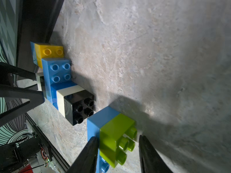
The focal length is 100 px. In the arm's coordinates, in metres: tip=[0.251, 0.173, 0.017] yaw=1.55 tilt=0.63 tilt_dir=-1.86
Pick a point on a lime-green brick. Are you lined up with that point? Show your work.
Lime-green brick: pixel (114, 134)
Spot straight below the gripper: (117, 140)
Gap right in the picture ≈ 0.003 m
Gap up in the picture ≈ 0.013 m
Picture right, in the arm's axes = (cos(yaw), sin(yaw)) = (cos(1.55), sin(1.55)) = (0.021, 1.000)
Picture up, in the arm's axes = (-sin(yaw), cos(yaw)) = (-1.000, 0.021)
Move = gap right · picture right + gap up · picture up = 0.003 · (0.021, 1.000) + 0.013 · (-1.000, 0.021) = (-0.013, 0.003) m
Target = tip + move = (0.251, 0.173) + (-0.013, 0.003) = (0.238, 0.176) m
Distance to move = √((-0.013)² + 0.003²) = 0.013 m
Lined up (within 0.02 m)? 0.013 < 0.02, so yes
